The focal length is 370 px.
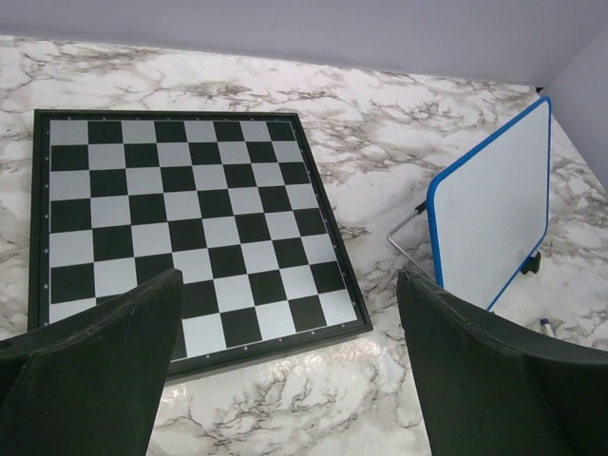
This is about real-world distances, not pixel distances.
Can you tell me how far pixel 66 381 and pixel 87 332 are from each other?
1.1 centimetres

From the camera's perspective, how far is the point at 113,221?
14.80 inches

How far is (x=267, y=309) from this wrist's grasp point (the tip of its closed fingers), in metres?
0.24

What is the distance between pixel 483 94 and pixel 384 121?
286mm

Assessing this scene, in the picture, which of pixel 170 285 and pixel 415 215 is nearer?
pixel 170 285

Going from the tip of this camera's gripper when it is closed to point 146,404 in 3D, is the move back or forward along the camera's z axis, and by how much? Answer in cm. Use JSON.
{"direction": "back", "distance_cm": 3.4}

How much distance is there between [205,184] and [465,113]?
1.727 feet

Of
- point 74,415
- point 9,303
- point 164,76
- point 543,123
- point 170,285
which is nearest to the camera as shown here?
point 74,415

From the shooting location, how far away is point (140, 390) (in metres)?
0.11

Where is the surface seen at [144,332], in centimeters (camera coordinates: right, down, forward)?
(-4.9, 3.0, 11.2)

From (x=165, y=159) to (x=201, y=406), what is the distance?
26.9 centimetres

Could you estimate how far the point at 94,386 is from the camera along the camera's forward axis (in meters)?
0.09

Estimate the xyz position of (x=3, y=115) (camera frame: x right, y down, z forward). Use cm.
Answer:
(-34.5, -13.3, 41.8)

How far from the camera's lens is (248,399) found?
0.35 meters

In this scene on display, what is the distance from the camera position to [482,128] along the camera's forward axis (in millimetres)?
693

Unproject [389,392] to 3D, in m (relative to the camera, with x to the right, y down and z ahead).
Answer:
(0.089, 0.173, 0.399)

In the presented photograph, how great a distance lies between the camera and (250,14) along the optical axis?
542 mm

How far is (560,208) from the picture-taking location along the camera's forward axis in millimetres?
647

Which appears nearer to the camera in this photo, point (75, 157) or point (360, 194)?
point (75, 157)

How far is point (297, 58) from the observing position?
62.8 centimetres

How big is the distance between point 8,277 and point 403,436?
0.41 m

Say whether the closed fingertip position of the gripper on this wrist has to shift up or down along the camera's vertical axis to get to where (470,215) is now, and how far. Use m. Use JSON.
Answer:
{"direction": "up", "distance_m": 0.037}

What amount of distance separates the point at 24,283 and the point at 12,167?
0.448ft

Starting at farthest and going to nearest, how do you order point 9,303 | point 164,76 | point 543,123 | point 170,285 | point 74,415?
point 164,76 > point 543,123 > point 9,303 > point 170,285 > point 74,415

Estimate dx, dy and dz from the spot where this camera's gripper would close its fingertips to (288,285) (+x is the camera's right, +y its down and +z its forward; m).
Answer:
(-0.013, 0.038, 0.251)

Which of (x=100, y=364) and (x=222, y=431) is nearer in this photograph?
(x=100, y=364)

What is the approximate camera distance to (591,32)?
0.74 meters
